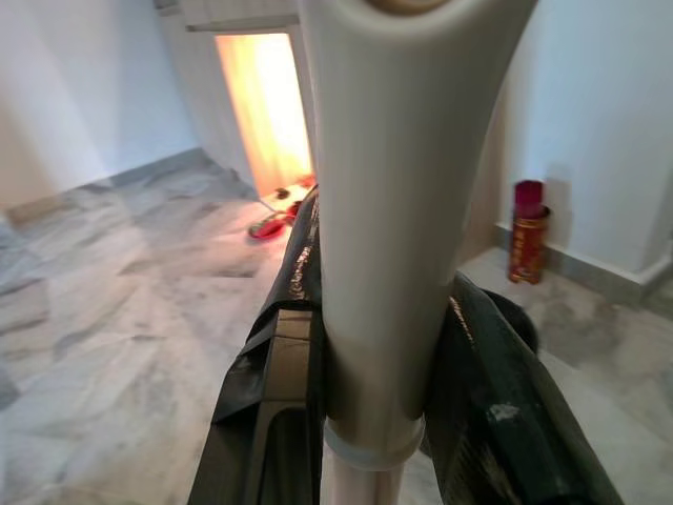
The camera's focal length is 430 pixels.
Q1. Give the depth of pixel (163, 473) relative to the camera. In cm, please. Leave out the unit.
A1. 94.6

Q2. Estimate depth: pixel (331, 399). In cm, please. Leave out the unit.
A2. 7.9

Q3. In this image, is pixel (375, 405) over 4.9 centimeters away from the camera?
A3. Yep

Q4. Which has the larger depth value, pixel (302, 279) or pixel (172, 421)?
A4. pixel (172, 421)

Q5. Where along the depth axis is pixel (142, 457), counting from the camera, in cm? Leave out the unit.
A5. 98.6

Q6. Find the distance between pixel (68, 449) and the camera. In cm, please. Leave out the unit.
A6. 102.9

